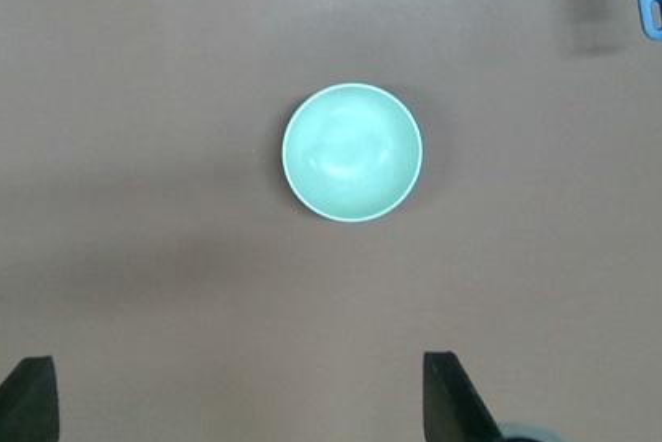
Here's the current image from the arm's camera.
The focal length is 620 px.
Does the green bowl stretch wider than 20 cm? nope
How far into the scene is the green bowl, counting from the camera, in centimeters? 64.0
